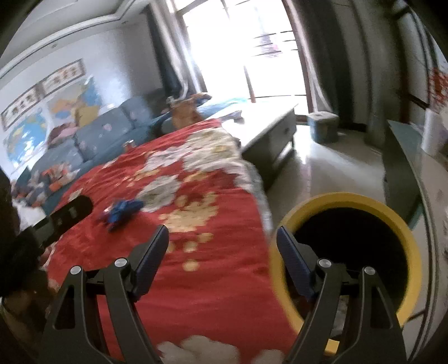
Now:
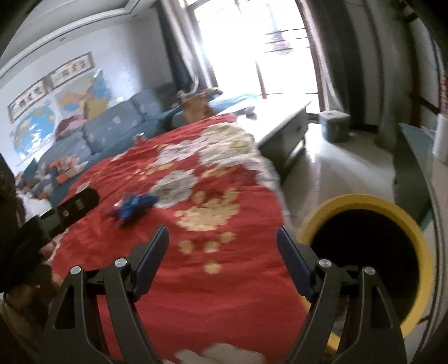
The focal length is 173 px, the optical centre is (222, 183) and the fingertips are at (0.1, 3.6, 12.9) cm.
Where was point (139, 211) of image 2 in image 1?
[126, 216]
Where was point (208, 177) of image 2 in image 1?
[190, 181]
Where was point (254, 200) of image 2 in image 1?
[231, 201]
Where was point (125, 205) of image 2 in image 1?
[114, 210]
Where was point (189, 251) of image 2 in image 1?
[171, 251]
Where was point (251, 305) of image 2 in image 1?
[225, 299]
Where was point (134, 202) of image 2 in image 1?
[121, 207]
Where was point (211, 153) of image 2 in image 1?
[194, 158]
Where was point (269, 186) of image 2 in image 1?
[247, 188]
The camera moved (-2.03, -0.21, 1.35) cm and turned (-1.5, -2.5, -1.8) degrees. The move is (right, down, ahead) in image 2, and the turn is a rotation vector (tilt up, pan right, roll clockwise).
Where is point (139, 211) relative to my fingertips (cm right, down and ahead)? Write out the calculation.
Match in image 1: (126, 216)
Lens distortion: too large to triangulate
Depth ≈ 27.4 cm
Right of the camera ≈ -14.5 cm
Down from the camera ≈ 4.8 cm
From the fingertips = (right, down, depth) − fingertips = (-14.5, 4.8, 27.4) − (0.1, 3.6, 12.9) = (-14.6, 1.2, 14.5) cm
If I closed now, would that point be between the fingertips? no
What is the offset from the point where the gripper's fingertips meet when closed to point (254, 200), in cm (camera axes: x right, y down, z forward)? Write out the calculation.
Match in image 1: (231, 201)
Lens distortion: small
Without the rotation = (231, 201) rotated by (1.5, 2.5, 1.8) degrees = (238, 197)
Disparity in x = 238 − 254 = -16 px
Pixels from centre = 238 − 222 = 16 px
Depth = (focal length × move right − pixels from centre × move ahead) / disparity = (173 × (-2.03) − 16 × 1.35) / (-16) = (-351.19 − 21.6) / (-16) = -372.79 / (-16) = 23.3 cm
Right of the camera = (x − centre x) × depth / focal length = (254 − 222) × 23.3 / 173 = 4.3 cm
Down from the camera = (y − centre y) × depth / focal length = (200 − 183) × 23.3 / 173 = 2.3 cm
From the fingertips = (right, down, depth) − fingertips = (4.3, 2.3, 23.3) − (0.1, 3.6, 12.9) = (4.2, -1.3, 10.4) cm
If I closed now, would that point be between the fingertips? no
